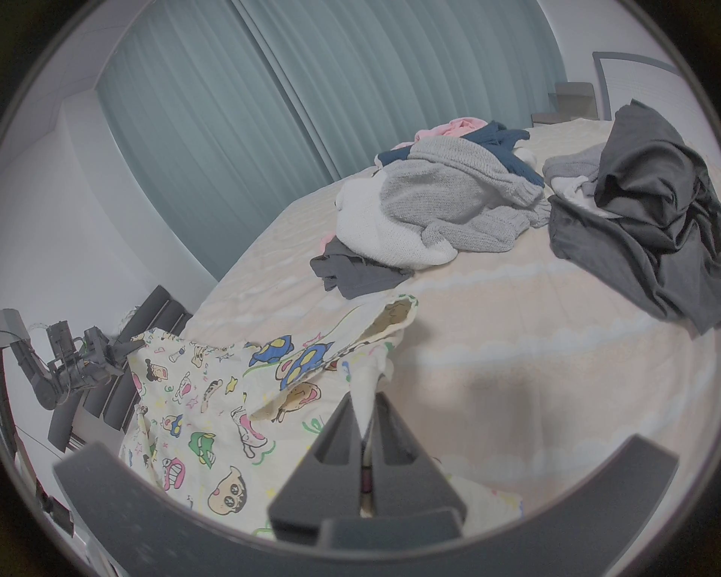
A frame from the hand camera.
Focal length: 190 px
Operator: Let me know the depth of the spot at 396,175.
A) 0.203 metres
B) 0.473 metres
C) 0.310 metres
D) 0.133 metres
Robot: A
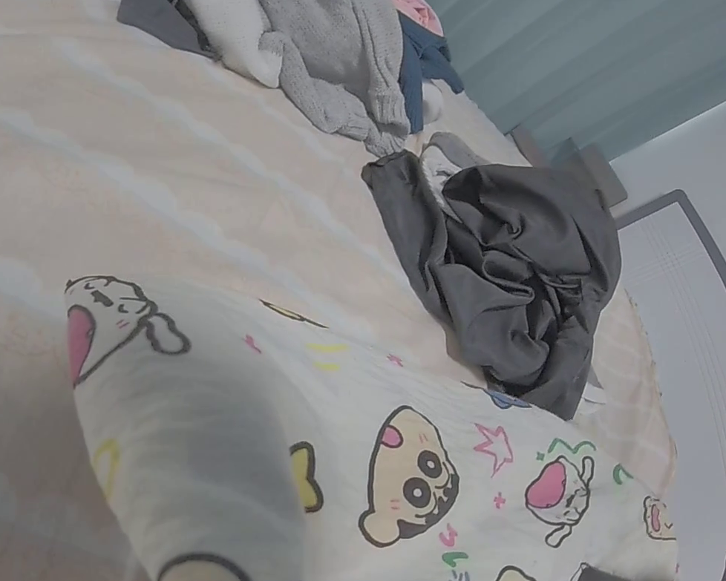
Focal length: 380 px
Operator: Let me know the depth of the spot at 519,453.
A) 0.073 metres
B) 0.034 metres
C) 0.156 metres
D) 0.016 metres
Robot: C
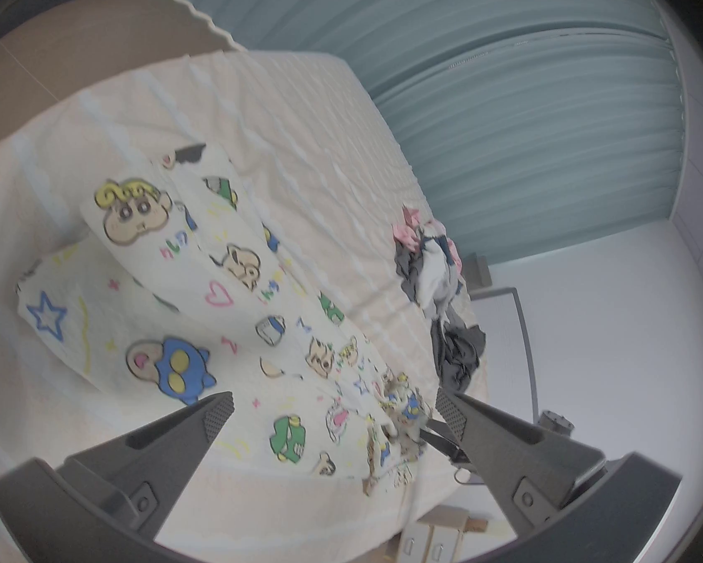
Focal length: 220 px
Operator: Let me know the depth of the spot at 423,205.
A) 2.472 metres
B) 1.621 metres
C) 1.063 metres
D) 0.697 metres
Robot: C
